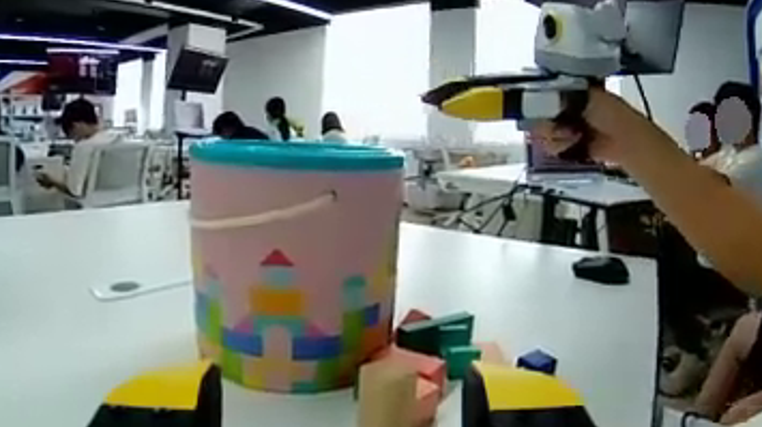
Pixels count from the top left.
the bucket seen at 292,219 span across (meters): 0.172
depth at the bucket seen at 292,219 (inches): 13.1
